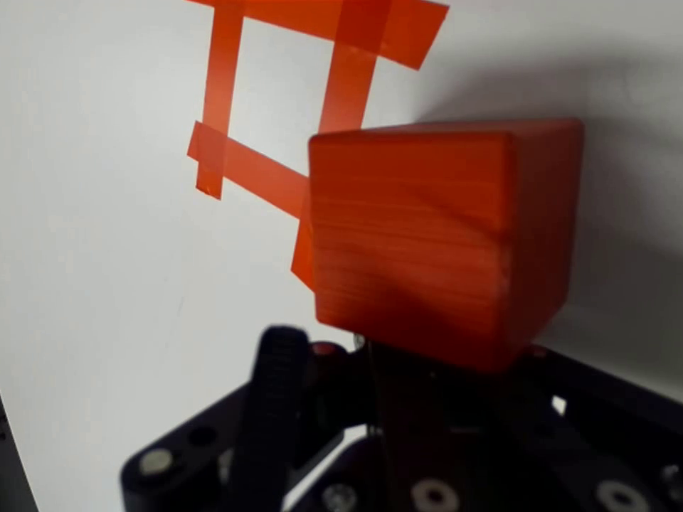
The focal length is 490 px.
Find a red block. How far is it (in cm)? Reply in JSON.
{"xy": [445, 242], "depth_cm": 10.1}
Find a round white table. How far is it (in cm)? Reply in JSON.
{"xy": [80, 286], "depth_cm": 36.6}
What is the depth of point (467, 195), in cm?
9.5
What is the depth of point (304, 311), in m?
0.209
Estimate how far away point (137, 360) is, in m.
0.332
